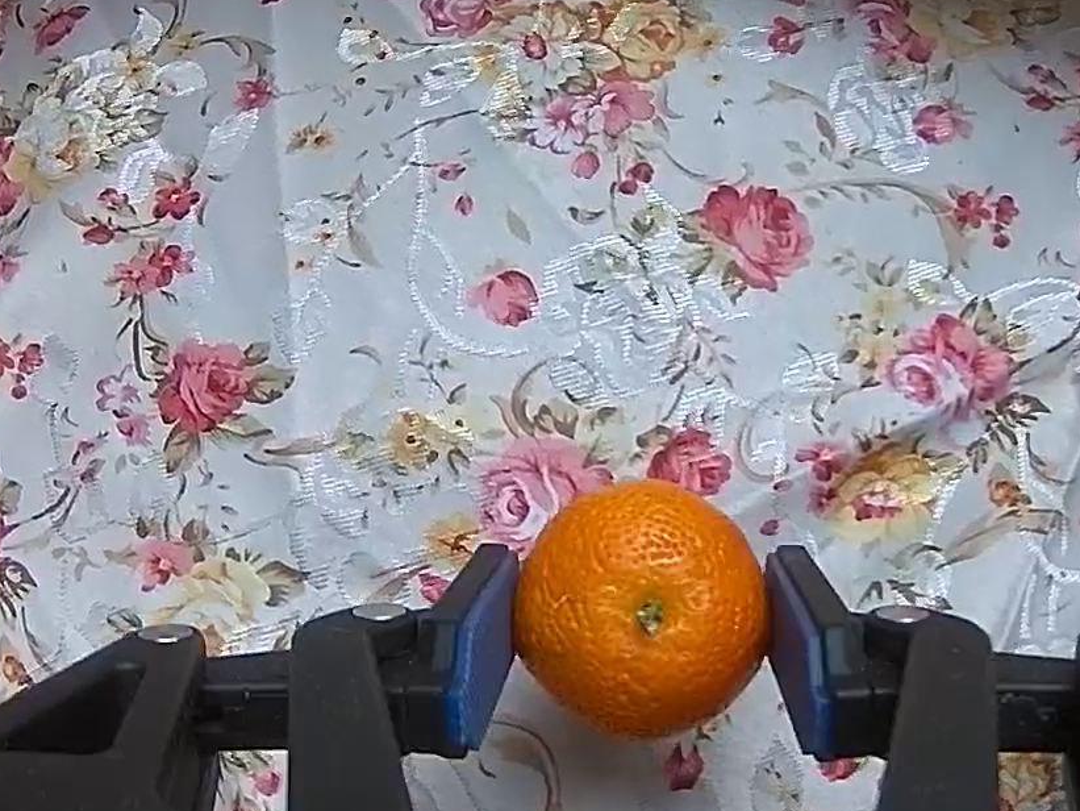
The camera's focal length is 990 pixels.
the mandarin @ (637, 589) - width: 3.6 centimeters
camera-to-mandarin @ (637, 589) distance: 13.0 centimeters
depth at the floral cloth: 23.0 centimeters
